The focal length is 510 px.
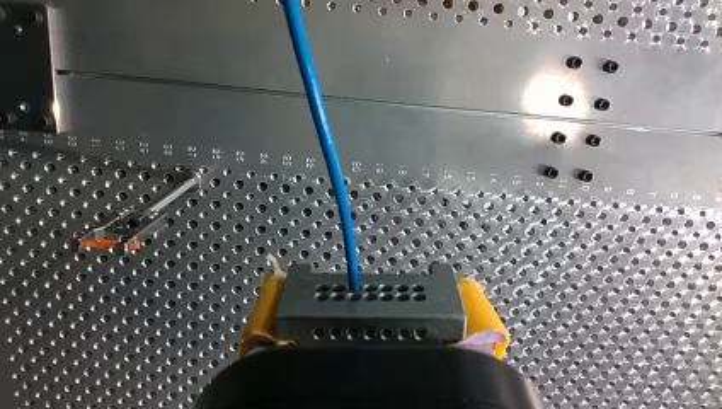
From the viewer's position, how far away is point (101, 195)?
0.451 m

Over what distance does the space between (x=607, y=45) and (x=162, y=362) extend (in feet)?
1.589

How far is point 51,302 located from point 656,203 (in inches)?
21.86

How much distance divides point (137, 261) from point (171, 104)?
0.146 metres

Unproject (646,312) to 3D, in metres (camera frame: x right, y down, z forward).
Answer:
(0.267, 0.088, 0.486)

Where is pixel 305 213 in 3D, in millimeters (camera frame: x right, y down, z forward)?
(-51, -4, 458)

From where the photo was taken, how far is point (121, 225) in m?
0.326

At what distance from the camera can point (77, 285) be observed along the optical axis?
1.546 feet

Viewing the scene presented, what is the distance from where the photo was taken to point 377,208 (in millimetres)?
453

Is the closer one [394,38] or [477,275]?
[394,38]

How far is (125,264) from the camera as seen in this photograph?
18.35 inches

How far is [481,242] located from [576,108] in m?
0.138

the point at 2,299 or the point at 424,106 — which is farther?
the point at 2,299

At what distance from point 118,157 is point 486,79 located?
0.315m

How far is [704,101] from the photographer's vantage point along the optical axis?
0.426 m

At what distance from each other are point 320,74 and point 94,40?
18.1 centimetres

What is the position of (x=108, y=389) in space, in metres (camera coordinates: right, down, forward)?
(-0.250, 0.167, 0.505)

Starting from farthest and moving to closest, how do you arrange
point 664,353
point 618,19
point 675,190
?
1. point 664,353
2. point 675,190
3. point 618,19

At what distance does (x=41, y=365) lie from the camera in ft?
1.625

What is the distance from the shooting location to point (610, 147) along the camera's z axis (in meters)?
0.437

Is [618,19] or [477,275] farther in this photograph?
[477,275]

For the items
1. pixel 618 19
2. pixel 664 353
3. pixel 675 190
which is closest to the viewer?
pixel 618 19

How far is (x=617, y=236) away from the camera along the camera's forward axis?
0.464 metres
